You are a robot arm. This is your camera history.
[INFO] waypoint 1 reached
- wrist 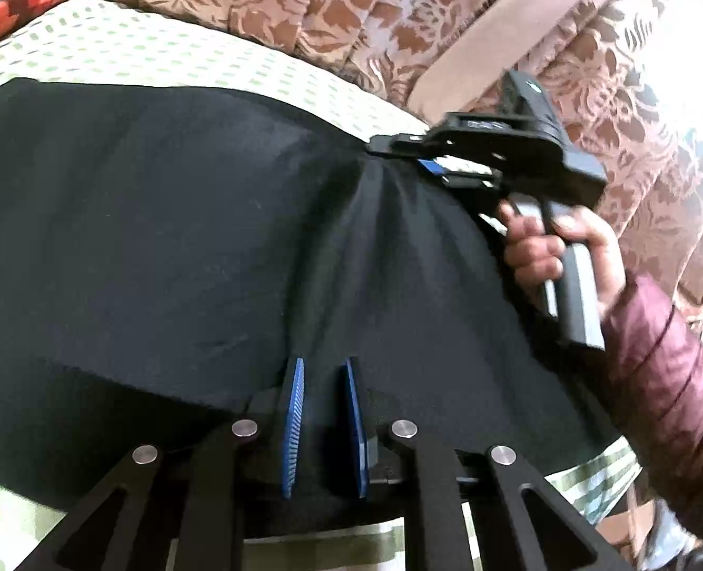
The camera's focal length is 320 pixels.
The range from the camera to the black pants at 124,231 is 10.9 centimetres.
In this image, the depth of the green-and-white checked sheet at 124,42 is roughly 20.5 centimetres.
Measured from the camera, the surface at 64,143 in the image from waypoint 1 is 10.6 centimetres away.
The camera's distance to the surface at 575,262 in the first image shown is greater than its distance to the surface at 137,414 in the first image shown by 10.3 centimetres.
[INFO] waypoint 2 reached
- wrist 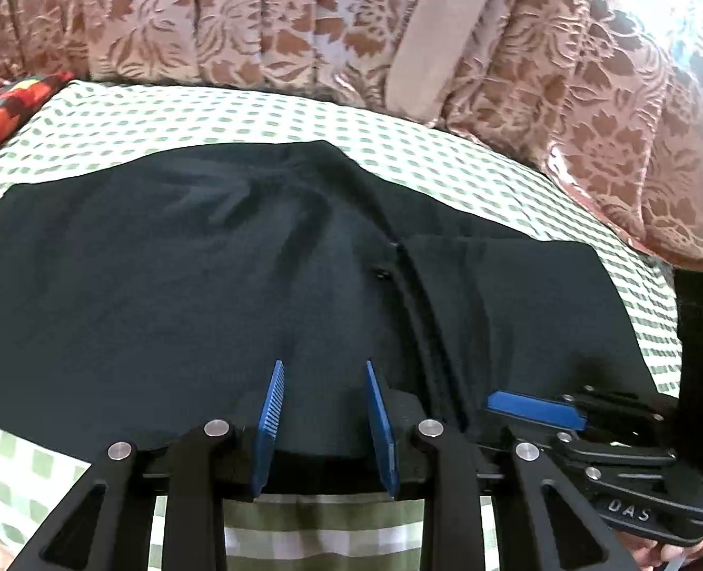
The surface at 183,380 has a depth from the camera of 12.2 centimetres.
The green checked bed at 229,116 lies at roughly 32.8 centimetres from the camera.
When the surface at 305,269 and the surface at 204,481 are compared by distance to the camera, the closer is the surface at 204,481.
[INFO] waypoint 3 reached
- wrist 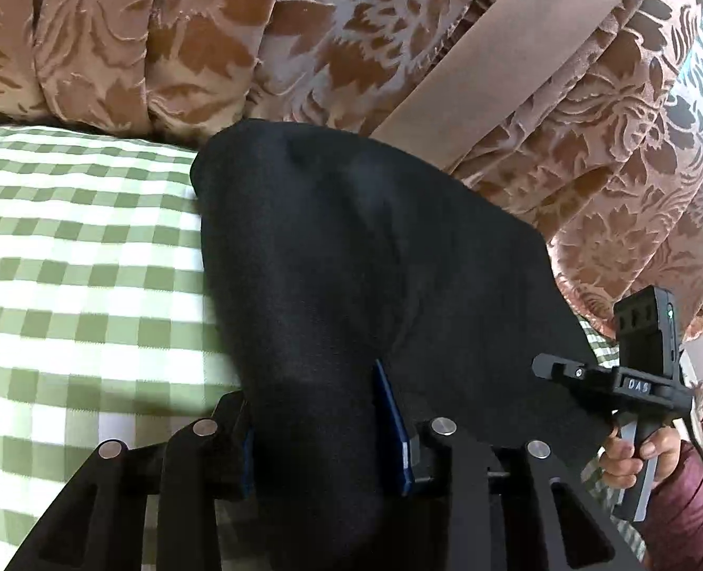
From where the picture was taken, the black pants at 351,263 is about 12.2 centimetres away.
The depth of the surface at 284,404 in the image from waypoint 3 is 7.8 centimetres.
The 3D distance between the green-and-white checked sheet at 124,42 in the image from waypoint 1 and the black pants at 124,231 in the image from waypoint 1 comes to 29.1 centimetres.
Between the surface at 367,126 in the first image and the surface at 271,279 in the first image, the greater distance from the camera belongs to the surface at 367,126 in the first image.
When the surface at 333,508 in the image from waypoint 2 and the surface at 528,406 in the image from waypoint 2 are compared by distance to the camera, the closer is the surface at 333,508 in the image from waypoint 2.
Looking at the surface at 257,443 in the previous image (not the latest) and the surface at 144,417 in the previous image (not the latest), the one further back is the surface at 144,417 in the previous image (not the latest).
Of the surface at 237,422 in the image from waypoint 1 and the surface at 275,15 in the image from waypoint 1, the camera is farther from the surface at 275,15 in the image from waypoint 1.
